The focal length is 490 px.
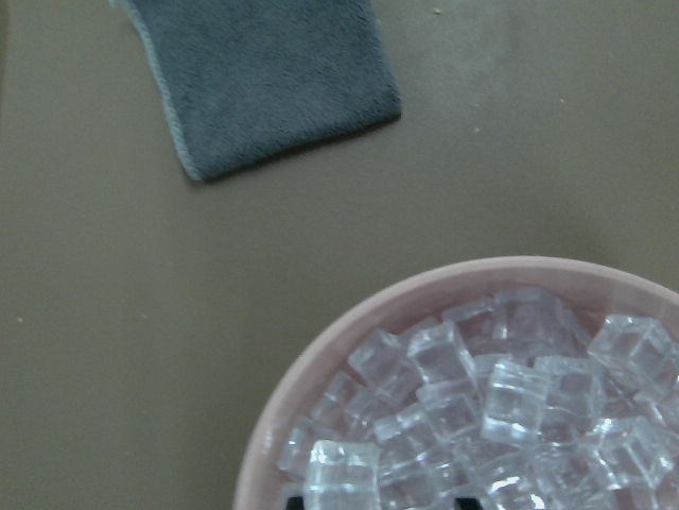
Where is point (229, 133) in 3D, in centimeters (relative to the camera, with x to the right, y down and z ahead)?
(-6.0, -6.4, 26.4)

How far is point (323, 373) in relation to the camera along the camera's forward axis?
0.639 feet

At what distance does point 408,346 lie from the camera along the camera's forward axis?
20.6 cm

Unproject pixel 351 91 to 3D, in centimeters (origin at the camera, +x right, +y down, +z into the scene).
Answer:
(0.6, -8.6, 26.0)

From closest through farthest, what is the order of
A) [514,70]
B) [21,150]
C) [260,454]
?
[260,454] < [514,70] < [21,150]

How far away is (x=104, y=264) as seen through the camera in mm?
280

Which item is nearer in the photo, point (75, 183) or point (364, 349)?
point (364, 349)

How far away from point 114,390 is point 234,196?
129mm

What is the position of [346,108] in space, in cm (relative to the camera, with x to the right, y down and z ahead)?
(0.3, -7.6, 26.0)

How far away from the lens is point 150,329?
0.276 m

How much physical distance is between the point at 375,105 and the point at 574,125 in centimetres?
10.6

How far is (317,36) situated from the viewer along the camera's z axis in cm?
26.5

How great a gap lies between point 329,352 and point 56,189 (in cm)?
20.6

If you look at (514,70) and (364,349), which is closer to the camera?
(364,349)

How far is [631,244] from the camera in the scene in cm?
25.4

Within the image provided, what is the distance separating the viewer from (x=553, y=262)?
161 millimetres

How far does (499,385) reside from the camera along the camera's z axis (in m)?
0.196

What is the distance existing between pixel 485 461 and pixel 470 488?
1.2 centimetres

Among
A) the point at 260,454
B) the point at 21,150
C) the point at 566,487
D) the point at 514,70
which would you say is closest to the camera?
the point at 260,454

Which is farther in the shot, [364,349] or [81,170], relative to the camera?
[81,170]

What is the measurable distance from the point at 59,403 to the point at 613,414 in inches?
11.11

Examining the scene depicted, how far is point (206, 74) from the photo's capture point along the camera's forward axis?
0.270m

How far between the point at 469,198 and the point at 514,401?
0.112 m
